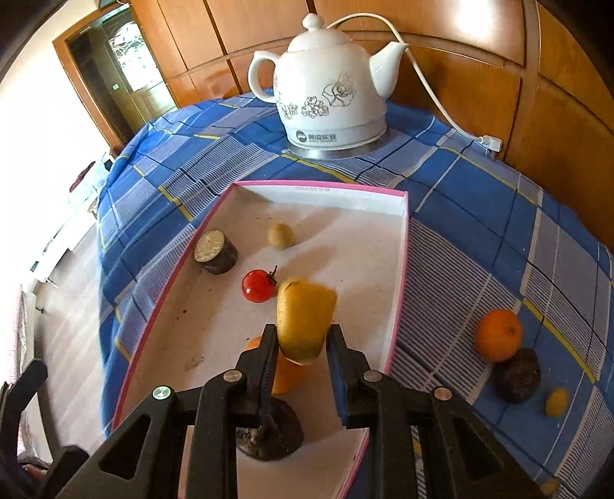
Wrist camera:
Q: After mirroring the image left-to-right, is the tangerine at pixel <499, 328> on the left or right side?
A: left
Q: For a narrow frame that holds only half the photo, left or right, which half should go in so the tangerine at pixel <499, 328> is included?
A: right
